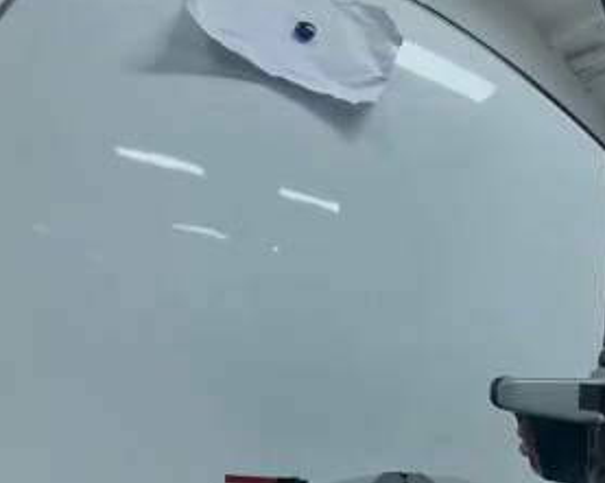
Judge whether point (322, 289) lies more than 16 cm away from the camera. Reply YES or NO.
YES
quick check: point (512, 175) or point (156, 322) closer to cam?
Point (156, 322) is the nearer one.
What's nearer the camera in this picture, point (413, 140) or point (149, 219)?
Point (149, 219) sits closer.
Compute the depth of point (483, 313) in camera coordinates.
Its depth is about 43.5 cm.
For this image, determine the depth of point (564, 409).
Roughly 15.6 cm.
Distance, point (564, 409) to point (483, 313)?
Straight line: 29.6 cm.
